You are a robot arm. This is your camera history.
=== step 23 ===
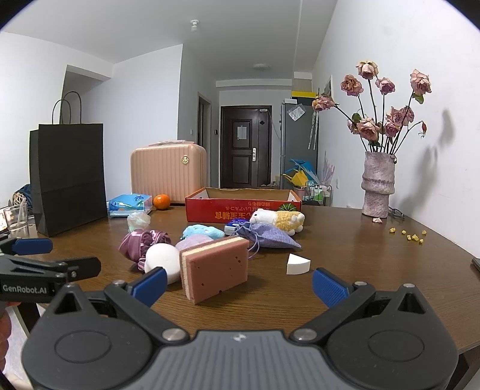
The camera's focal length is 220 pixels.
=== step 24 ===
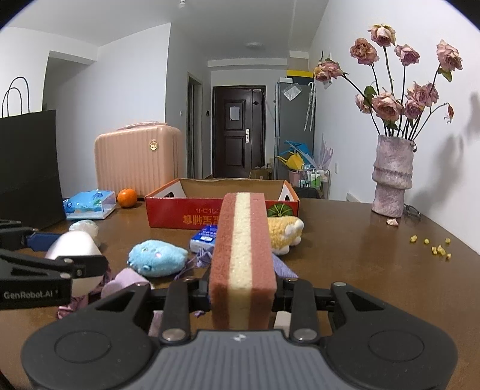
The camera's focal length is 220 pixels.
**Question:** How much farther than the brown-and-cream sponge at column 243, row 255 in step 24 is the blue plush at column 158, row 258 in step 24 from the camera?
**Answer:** 0.187 metres

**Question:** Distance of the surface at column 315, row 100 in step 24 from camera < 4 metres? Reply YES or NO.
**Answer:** YES

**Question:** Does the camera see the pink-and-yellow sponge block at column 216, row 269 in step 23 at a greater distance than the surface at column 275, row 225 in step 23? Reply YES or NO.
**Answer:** NO

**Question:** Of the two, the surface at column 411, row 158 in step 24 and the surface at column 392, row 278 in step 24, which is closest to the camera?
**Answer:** the surface at column 392, row 278 in step 24

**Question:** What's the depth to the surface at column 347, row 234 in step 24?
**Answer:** 0.463 metres

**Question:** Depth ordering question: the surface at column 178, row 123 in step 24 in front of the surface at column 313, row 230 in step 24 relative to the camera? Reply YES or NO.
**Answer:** NO

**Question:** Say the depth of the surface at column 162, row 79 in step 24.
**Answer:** 2.449 metres

